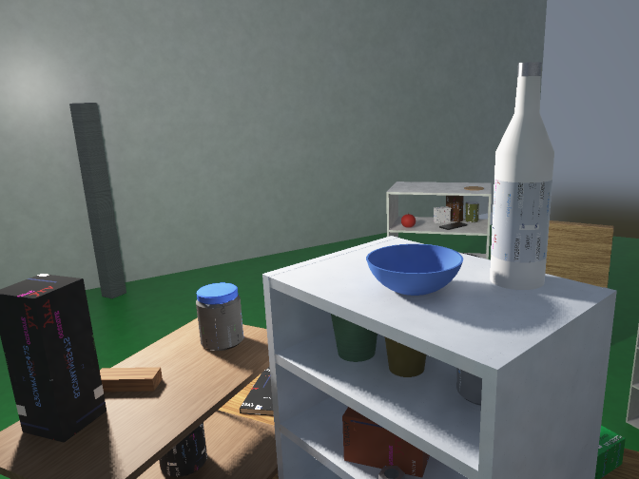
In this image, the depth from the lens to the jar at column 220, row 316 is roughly 95.2 cm.
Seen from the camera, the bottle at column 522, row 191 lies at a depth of 68.2 cm.
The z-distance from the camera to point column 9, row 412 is 247.3 cm.
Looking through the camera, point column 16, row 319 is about 70.9 cm away.
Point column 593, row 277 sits 261.1 cm from the camera.
